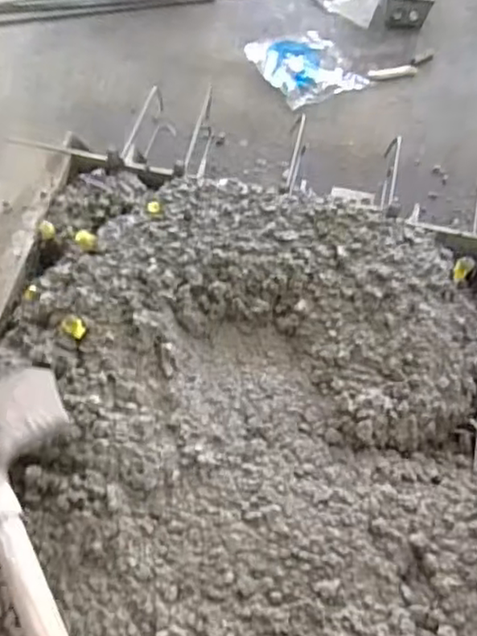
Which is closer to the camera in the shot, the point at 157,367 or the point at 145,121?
the point at 157,367

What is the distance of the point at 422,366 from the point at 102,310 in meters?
0.522

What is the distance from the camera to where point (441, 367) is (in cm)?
102.9

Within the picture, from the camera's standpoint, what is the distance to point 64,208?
1157mm

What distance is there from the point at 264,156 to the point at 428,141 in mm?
389

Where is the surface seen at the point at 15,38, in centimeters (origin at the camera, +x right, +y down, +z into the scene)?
(-53.5, -66.9, 157.4)

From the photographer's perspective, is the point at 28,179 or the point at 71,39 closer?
the point at 28,179

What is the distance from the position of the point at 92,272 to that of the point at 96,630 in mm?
548

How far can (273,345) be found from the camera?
1.059 m

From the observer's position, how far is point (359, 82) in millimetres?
1577

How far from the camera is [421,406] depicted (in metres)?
1.005

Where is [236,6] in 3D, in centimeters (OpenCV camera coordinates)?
(-0.7, -80.2, 170.3)

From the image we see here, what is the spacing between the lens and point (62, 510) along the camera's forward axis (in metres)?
0.891

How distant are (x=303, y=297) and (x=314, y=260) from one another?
0.072m

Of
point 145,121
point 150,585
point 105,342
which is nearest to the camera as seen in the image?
point 150,585

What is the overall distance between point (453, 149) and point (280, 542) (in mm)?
1050

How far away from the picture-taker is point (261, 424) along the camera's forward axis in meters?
0.994

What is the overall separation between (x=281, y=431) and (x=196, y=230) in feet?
1.230

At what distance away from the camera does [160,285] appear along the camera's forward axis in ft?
3.441

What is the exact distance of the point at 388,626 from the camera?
0.856 meters

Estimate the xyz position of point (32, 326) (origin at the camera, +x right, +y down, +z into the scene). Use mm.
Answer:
(-331, 15, 1026)

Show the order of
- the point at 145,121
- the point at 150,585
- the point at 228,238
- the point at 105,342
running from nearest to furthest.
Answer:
the point at 150,585 < the point at 105,342 < the point at 228,238 < the point at 145,121
